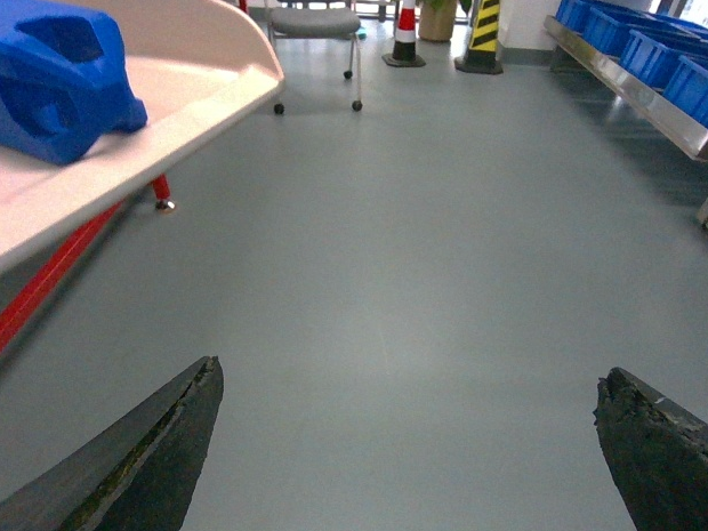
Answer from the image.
depth of the point at (214, 17)
25.4cm
Report the depth value at the point at (636, 49).
215.9cm
Check whether the distance from the camera to the point at (662, 42) exceeds 100cm. (yes/no)
yes
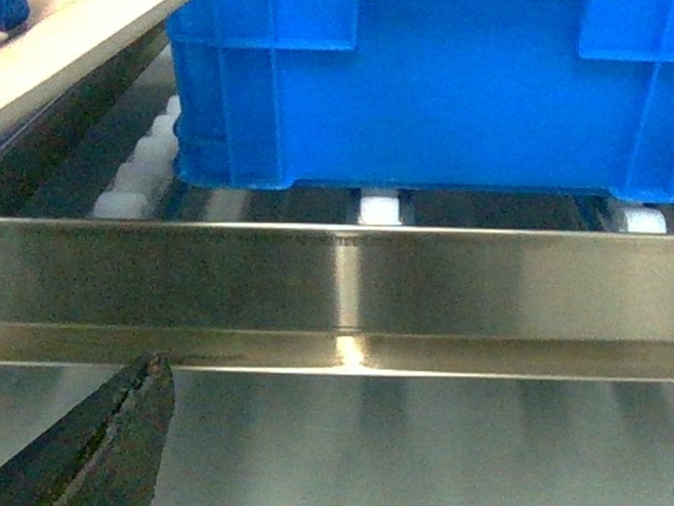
depth of the point at (140, 200)
41.8cm
Report the depth value at the point at (207, 175).
37.4cm
Check whether the distance from the camera to the point at (614, 228) exceeds 30cm. (yes/no)
yes
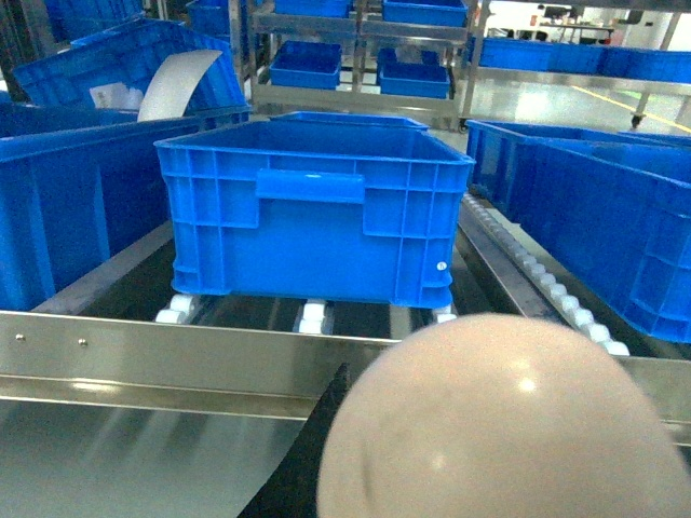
depth of the point at (384, 251)
45.1cm
Report the depth value at the point at (300, 318).
46.8cm
Check whether the distance from the camera to the point at (534, 471) exceeds 10cm. (yes/no)
no
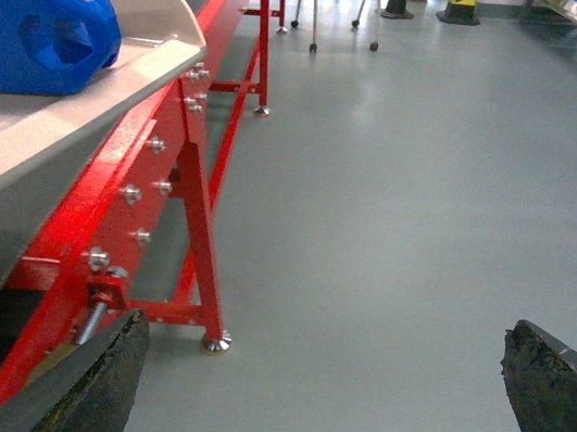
depth of the point at (185, 186)
78.4cm
Report the depth value at the point at (175, 155).
55.1cm
Check whether the distance from the camera to the point at (217, 291) exceeds 48cm. (yes/no)
yes
